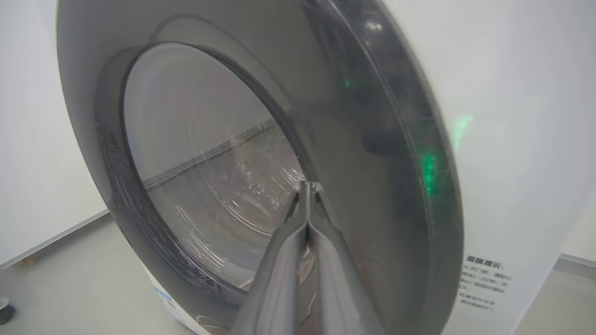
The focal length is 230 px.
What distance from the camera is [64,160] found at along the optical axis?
0.75 metres

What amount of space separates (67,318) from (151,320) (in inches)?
9.62

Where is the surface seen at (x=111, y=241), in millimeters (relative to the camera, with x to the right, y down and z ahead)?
(-702, 215, 862)

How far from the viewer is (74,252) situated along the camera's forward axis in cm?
81.6

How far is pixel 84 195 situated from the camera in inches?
32.82

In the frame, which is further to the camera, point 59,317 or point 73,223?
point 73,223

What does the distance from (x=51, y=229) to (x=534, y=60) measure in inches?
47.28

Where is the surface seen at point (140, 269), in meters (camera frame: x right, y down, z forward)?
(-0.497, 0.272, 0.726)

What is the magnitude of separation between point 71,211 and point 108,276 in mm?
316

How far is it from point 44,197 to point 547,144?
1146mm

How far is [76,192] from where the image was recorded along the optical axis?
0.81 m

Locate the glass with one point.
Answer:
[210, 162]

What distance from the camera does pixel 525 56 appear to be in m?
0.10

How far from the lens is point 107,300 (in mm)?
628

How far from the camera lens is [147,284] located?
2.200 feet

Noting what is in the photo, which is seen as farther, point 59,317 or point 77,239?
point 77,239

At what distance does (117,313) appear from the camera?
23.25 inches
